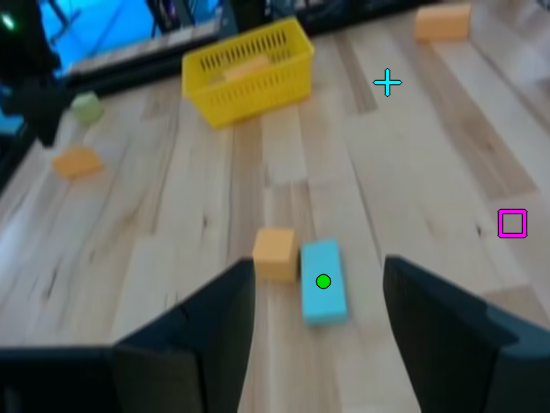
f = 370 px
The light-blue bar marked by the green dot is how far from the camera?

Looks like 26.0cm.

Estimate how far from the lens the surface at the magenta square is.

26.7cm.

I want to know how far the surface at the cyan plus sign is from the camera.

Roughly 42.7cm.

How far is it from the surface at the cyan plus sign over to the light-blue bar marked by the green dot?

~27.5cm

